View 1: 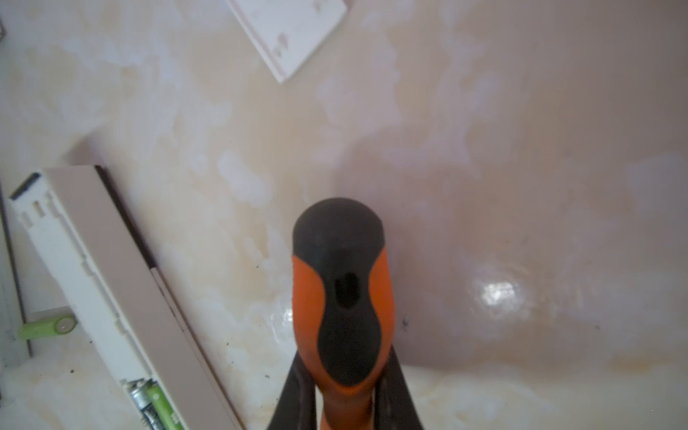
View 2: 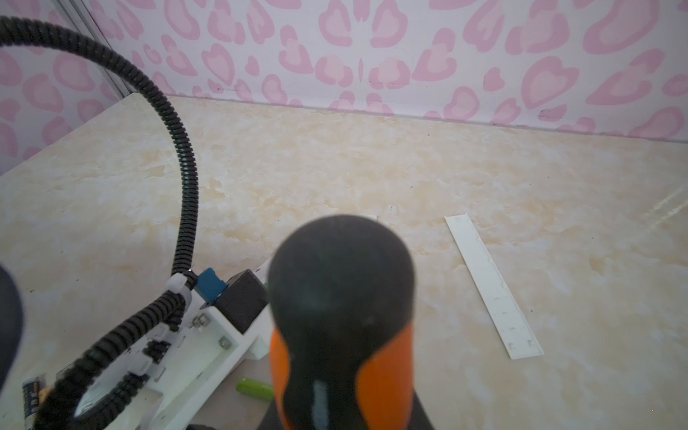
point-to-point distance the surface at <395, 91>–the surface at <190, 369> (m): 0.486
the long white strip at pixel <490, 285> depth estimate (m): 0.251
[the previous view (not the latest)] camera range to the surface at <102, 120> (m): 0.109
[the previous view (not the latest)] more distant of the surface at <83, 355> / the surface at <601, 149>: surface at <83, 355>
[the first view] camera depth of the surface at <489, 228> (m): 0.078
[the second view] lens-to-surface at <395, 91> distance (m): 0.469
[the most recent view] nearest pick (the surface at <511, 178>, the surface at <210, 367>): surface at <210, 367>
